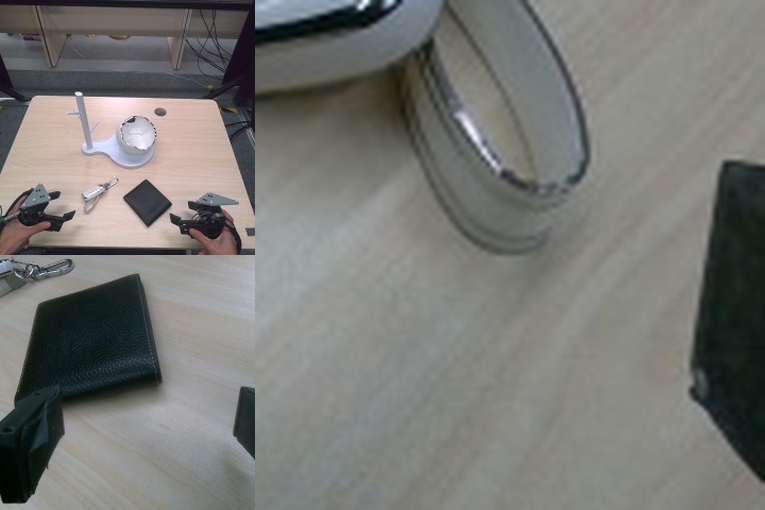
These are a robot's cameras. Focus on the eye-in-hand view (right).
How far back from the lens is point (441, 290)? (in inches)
It's about 6.1 in away.
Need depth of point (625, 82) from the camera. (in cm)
That's 18.8 cm.
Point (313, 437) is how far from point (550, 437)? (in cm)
Roughly 3.2 cm in a straight line.
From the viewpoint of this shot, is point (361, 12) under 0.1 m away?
no
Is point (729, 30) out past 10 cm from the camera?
yes
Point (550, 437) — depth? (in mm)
Roughly 148 mm.
